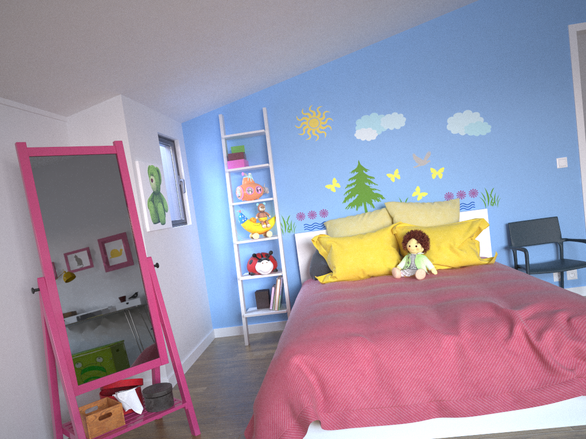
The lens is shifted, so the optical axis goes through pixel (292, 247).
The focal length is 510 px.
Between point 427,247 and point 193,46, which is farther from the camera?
point 427,247

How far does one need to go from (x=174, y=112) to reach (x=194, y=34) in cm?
131

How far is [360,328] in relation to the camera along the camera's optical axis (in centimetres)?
234

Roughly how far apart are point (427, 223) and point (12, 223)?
2.69 m

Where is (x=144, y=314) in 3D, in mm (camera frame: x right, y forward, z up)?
(-734, 2505, -330)

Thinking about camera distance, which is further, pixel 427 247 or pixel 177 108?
pixel 177 108

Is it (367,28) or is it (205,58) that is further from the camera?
(367,28)

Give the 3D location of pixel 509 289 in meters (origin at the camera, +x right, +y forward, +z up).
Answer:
(1.12, 2.63, -0.22)

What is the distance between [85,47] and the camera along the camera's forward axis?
229 centimetres

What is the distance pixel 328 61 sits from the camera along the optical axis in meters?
4.06

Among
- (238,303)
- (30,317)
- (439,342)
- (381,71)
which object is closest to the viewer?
(439,342)

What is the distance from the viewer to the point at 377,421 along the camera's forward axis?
2067mm

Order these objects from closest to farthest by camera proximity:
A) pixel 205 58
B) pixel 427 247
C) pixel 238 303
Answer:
pixel 205 58
pixel 427 247
pixel 238 303

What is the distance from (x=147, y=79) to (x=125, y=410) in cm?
184

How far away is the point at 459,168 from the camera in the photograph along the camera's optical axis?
4.08 metres

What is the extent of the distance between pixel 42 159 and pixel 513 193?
11.2ft

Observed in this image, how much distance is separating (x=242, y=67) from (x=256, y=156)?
922 millimetres

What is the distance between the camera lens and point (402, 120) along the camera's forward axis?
13.4 feet

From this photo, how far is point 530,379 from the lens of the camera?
2004 mm

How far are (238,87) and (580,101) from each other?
8.70ft

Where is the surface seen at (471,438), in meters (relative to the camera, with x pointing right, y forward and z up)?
(0.74, 2.10, -0.79)

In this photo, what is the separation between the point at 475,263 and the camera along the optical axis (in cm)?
345

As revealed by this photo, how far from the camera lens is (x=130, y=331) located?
2448mm
